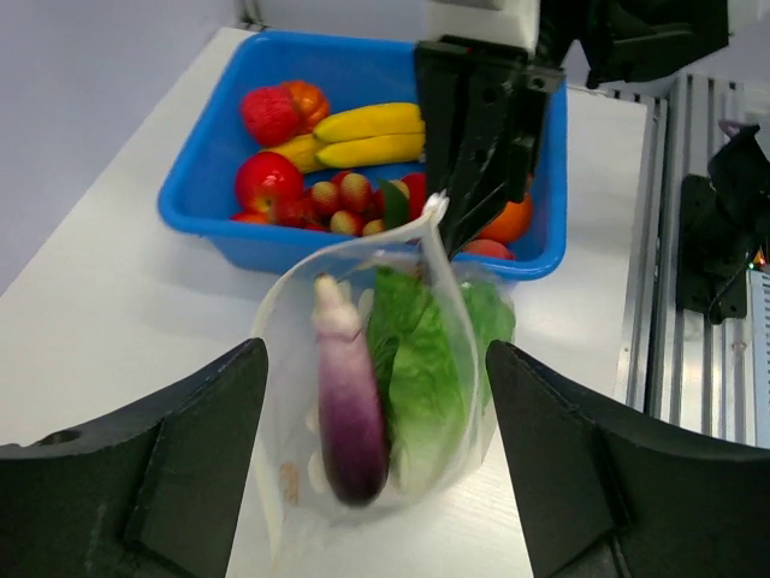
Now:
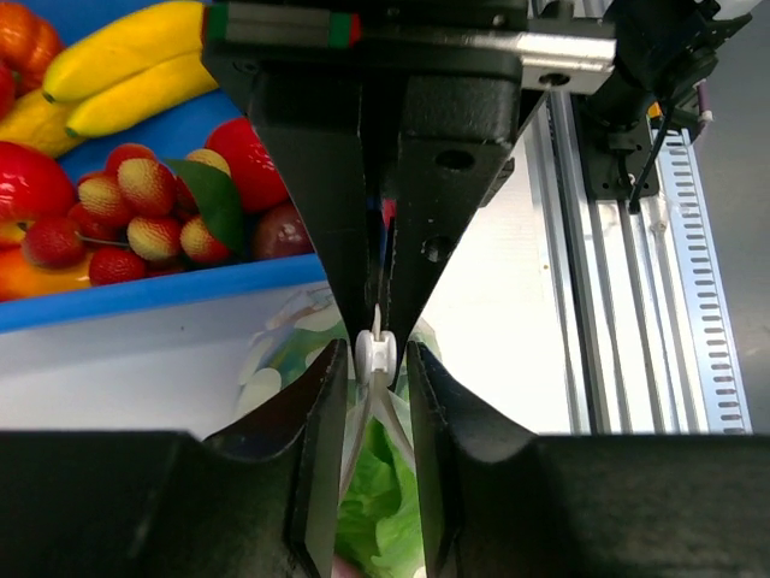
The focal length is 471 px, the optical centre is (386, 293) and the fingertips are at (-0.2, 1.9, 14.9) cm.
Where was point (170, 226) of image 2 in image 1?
[359, 221]
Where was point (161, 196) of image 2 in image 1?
[363, 199]
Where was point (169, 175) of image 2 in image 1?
[371, 189]
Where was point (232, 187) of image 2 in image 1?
[407, 204]
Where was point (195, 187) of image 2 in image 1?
[388, 197]
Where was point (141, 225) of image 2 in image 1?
[343, 214]
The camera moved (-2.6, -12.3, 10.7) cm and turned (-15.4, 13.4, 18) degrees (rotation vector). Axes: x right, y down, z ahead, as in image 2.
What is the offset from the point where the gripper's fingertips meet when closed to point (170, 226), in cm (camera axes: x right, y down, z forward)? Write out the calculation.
In image 1: (359, 221)
Lens distortion: small
Without the rotation = (359, 221) rotated by (15.4, -13.4, -18) degrees = (193, 109)
Shift in y = 109 - 226 = -117 px
Pixels from centre = 109 - 293 = -184 px
Depth = (focal length × move down - pixels from centre × move ahead) / shift = (471 × (-12.3) - (-184) × 10.7) / (-117) = (-5793.3 - (-1968.8)) / (-117) = -3824.5 / (-117) = 32.7 cm
Right of the camera ≈ -15.1 cm
Down from the camera ≈ -4.6 cm
Offset = (right, down, depth) - fingertips = (-15.1, -4.6, 32.7) - (-0.2, 1.9, 14.9) = (-14.9, -6.5, 17.8) cm
Would closing now pinch that exact spot? no
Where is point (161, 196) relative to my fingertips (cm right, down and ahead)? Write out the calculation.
In image 1: (363, 199)
Lens distortion: small
Without the rotation = (363, 199) rotated by (15.4, -13.4, -18) degrees = (188, 82)
Shift in y = 82 - 196 = -114 px
Pixels from centre = 82 - 293 = -211 px
Depth = (focal length × move down - pixels from centre × move ahead) / shift = (471 × (-12.3) - (-211) × 10.7) / (-114) = (-5793.3 - (-2257.7)) / (-114) = -3535.6 / (-114) = 31.0 cm
Right of the camera ≈ -15.0 cm
Down from the camera ≈ -6.4 cm
Offset = (right, down, depth) - fingertips = (-15.0, -6.4, 31.0) - (-0.2, 1.9, 14.9) = (-14.8, -8.3, 16.1) cm
Would closing now pinch that exact spot? no
